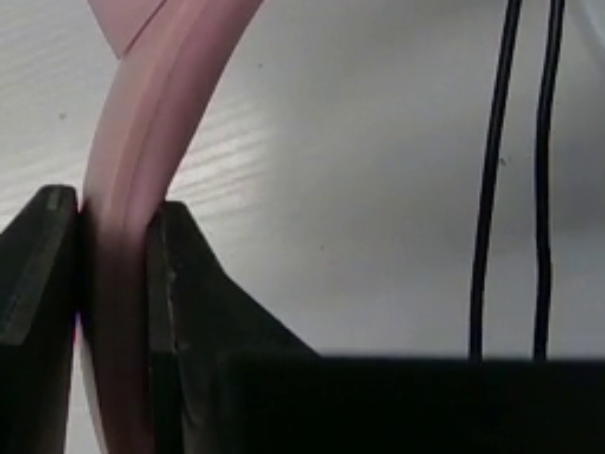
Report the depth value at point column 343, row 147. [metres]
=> 0.348
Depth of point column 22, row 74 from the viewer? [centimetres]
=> 34.9
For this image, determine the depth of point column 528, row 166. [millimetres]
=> 347
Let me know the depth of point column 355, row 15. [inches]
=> 13.6
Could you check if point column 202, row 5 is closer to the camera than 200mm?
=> yes
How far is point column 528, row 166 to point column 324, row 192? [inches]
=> 2.8
